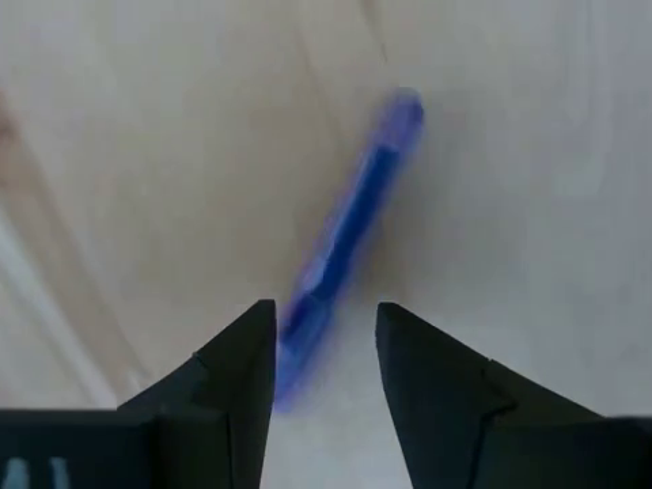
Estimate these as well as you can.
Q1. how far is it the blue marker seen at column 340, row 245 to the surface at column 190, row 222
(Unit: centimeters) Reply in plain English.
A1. The Euclidean distance from the blue marker seen at column 340, row 245 to the surface at column 190, row 222 measures 4.1 cm.

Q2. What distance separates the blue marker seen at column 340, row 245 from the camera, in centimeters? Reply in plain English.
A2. The blue marker seen at column 340, row 245 sits 11.7 cm from the camera.

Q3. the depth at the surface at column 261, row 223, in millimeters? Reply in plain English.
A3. Looking through the camera, the surface at column 261, row 223 is about 119 mm away.

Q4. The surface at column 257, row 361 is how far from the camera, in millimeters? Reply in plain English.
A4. From where the picture was taken, the surface at column 257, row 361 is about 75 mm away.

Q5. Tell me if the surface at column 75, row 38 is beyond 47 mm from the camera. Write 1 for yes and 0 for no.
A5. 1

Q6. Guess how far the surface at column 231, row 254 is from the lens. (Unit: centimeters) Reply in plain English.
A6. Measured from the camera, the surface at column 231, row 254 is 12.1 cm away.

